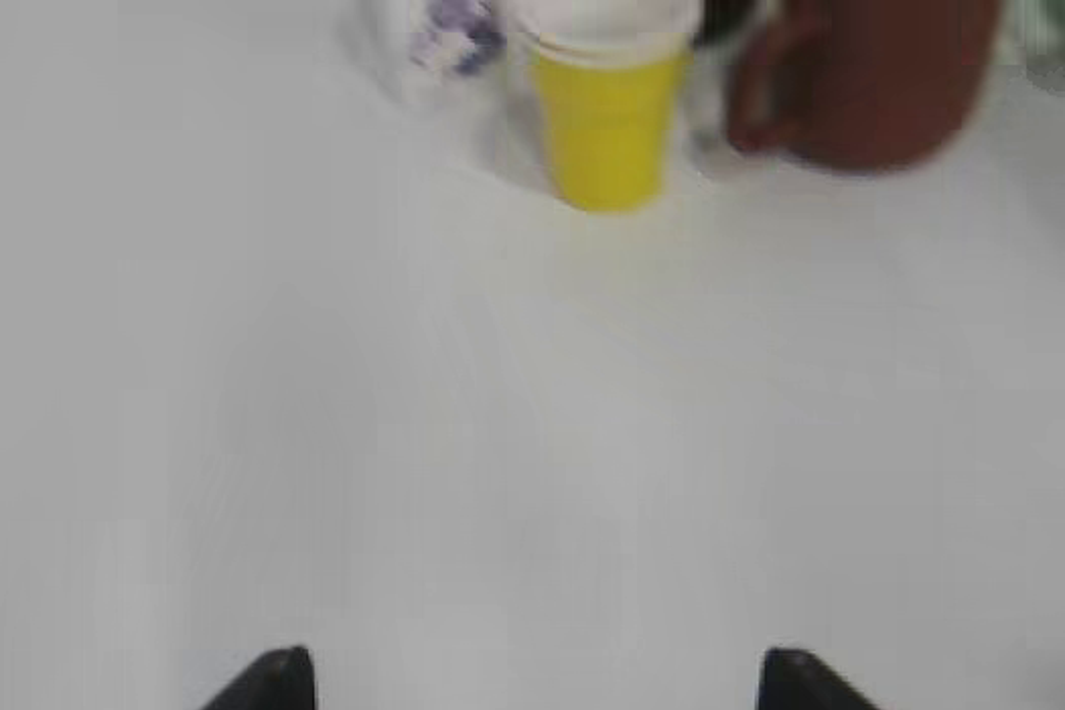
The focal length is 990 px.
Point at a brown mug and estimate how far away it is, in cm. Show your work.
Pixel: (867, 84)
Edges: (729, 86), (980, 86)
Apparent span = 980 − 729 = 251 px
True span ≈ 10.2 cm
Distance = focal length × true span / apparent span = 990 × 10.2 / 251 = 40.2 cm
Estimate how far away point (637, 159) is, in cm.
41.0
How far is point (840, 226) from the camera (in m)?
0.42
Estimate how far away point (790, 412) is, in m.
0.36
